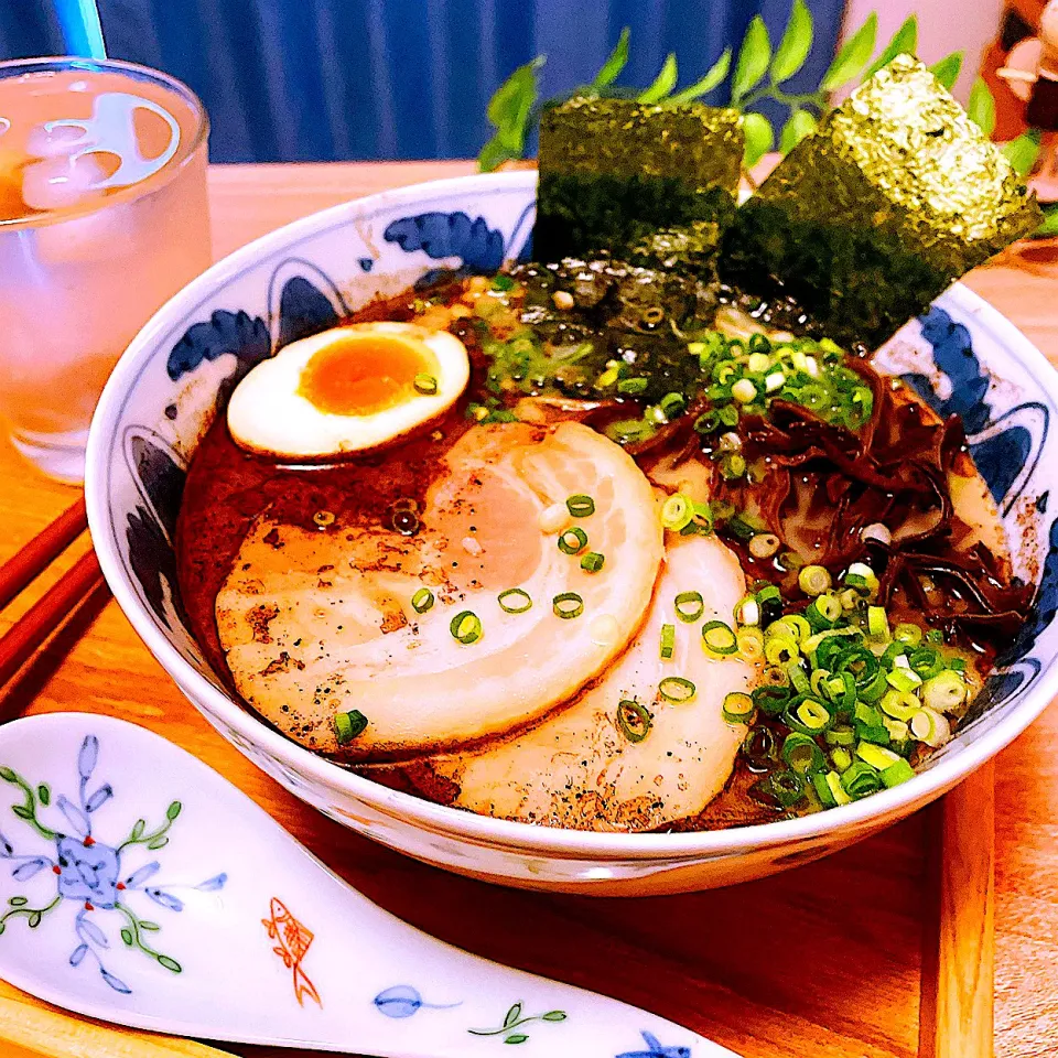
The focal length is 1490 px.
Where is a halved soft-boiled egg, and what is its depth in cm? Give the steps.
Position in the image: (347, 390)
Edge pixels: (228, 423), (468, 359)
Size in the image = sqrt((468 - 228)^2 + (423 - 359)^2) = 248 px
Physical size: about 5.5 cm
Distance from the camera = focal length * physical size / size in the image = 1490 * 5.5 / 248 = 33.0 cm
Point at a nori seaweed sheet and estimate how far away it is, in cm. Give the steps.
Position in the image: (880, 209)
Edge pixels: (747, 289), (988, 141)
Size in the image = sqrt((988 - 747)^2 + (289 - 141)^2) = 283 px
Physical size: about 6.4 cm
Distance from the camera = focal length * physical size / size in the image = 1490 * 6.4 / 283 = 33.7 cm
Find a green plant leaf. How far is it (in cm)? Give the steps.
Position in the image: (511, 115)
Edge pixels: (487, 171), (538, 55)
Size in the image = sqrt((538 - 487)^2 + (171 - 55)^2) = 127 px
Physical size: about 3.8 cm
Distance from the camera = focal length * physical size / size in the image = 1490 * 3.8 / 127 = 44.6 cm
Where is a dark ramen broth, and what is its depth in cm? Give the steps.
Position in the image: (778, 442)
Edge pixels: (190, 488), (1003, 561)
Size in the image = sqrt((1003 - 190)^2 + (561 - 488)^2) = 816 px
Physical size: about 17.1 cm
Distance from the camera = focal length * physical size / size in the image = 1490 * 17.1 / 816 = 31.2 cm
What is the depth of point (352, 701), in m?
0.277
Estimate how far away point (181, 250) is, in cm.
35.6
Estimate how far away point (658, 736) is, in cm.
27.5
